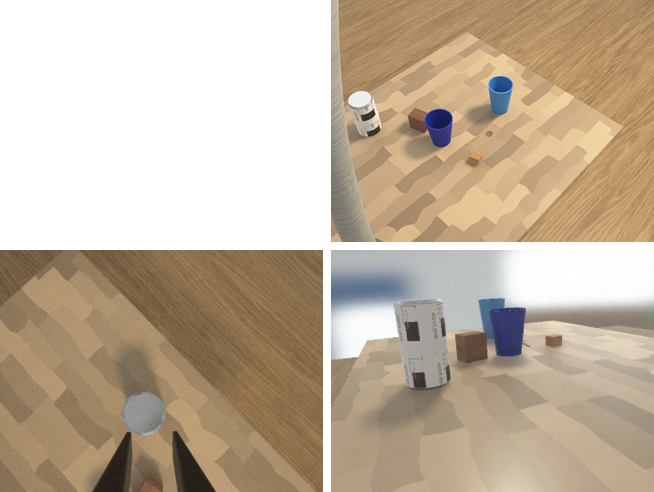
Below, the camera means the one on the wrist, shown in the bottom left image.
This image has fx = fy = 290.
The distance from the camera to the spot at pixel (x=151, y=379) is 56.4 cm.
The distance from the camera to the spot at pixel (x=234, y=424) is 55.2 cm.
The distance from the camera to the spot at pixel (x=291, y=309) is 146.0 cm.
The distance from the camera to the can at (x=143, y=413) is 43.5 cm.
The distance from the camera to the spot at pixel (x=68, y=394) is 56.1 cm.
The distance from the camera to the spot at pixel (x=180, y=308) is 146.6 cm.
